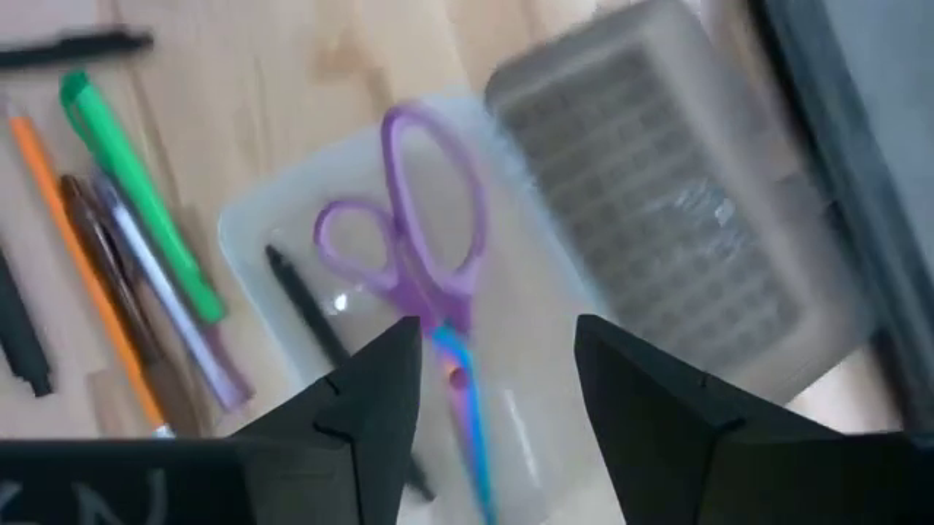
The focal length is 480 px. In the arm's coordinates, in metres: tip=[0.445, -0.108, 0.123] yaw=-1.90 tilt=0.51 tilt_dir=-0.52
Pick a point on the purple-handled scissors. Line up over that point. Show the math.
Purple-handled scissors: pixel (429, 290)
Where the gripper would land: (461, 336)
Offset right in the image ≈ -0.016 m
Offset up in the image ≈ 0.021 m
Image right, in the arm's axes = (cos(yaw), sin(yaw)) = (cos(-1.90), sin(-1.90)) = (-0.323, -0.946)
Image up, in the arm's axes = (-sin(yaw), cos(yaw)) = (0.946, -0.323)
Move = offset right · image right + offset up · image up = -0.016 · (-0.323, -0.946) + 0.021 · (0.946, -0.323) = (0.025, 0.008) m
New position = tip + move = (0.445, -0.108) + (0.025, 0.008) = (0.470, -0.100) m
Length of the move = √(0.025² + 0.008²) = 0.026 m
Already lined up (within 0.02 m)? 0.026 ≥ 0.02, so no
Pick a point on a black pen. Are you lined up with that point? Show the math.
Black pen: pixel (296, 290)
Where the gripper would land: (461, 336)
Offset right in the image ≈ -0.078 m
Offset up in the image ≈ 0.020 m
Image right, in the arm's axes = (cos(yaw), sin(yaw)) = (cos(-1.90), sin(-1.90)) = (-0.323, -0.946)
Image up, in the arm's axes = (-sin(yaw), cos(yaw)) = (0.946, -0.323)
Move = offset right · image right + offset up · image up = -0.078 · (-0.323, -0.946) + 0.020 · (0.946, -0.323) = (0.044, 0.067) m
New position = tip + move = (0.445, -0.108) + (0.044, 0.067) = (0.489, -0.041) m
Length of the move = √(0.044² + 0.067²) = 0.080 m
Lined up (within 0.02 m)? 0.080 ≥ 0.02, so no
